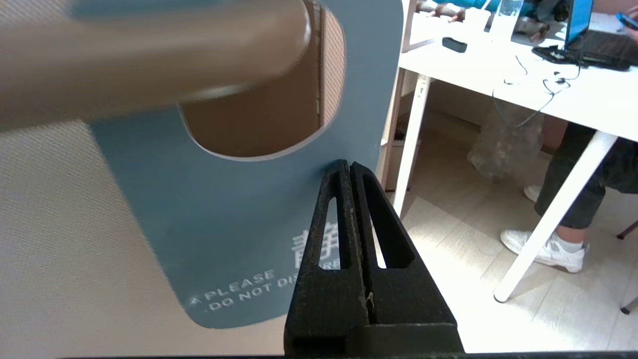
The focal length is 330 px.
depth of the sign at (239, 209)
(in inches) ~4.7in
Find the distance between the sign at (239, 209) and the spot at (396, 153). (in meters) ~1.275m
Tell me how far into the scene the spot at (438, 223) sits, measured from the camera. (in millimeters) ~1449mm
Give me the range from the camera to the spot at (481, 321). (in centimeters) ~110.3cm
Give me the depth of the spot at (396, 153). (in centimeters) ~134.0cm
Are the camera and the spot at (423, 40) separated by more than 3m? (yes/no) no
